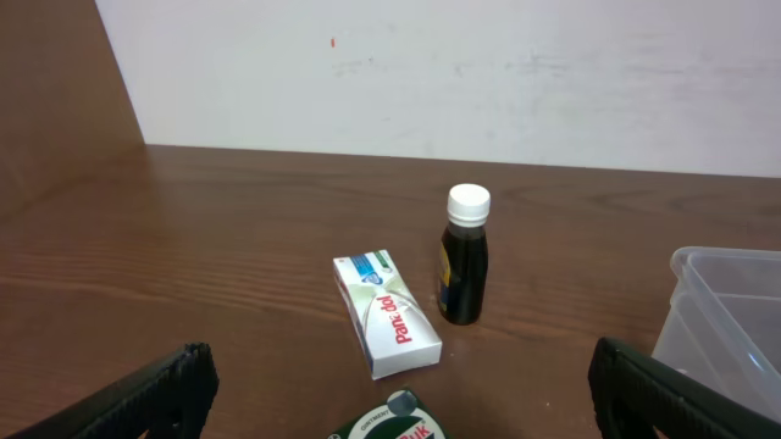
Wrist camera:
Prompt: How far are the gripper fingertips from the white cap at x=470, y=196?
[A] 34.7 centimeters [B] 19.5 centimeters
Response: [B] 19.5 centimeters

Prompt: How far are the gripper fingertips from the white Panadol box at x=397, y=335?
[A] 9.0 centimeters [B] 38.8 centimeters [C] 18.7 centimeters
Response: [C] 18.7 centimeters

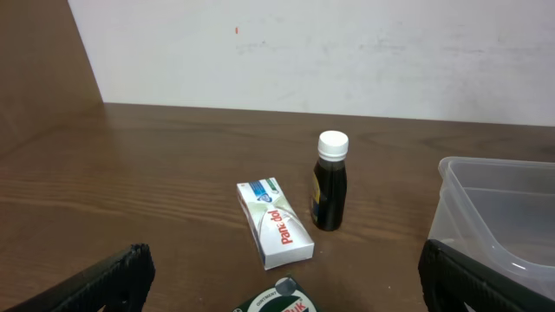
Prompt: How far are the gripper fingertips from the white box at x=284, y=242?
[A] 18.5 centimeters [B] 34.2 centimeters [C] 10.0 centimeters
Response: [A] 18.5 centimeters

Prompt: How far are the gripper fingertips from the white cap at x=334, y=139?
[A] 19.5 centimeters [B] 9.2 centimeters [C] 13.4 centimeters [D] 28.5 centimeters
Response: [A] 19.5 centimeters

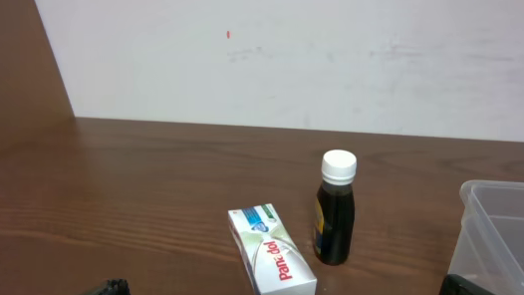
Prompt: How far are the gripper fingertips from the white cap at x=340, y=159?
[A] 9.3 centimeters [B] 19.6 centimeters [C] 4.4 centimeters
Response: [B] 19.6 centimeters

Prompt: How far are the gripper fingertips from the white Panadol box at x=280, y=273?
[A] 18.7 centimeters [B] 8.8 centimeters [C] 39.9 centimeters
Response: [A] 18.7 centimeters

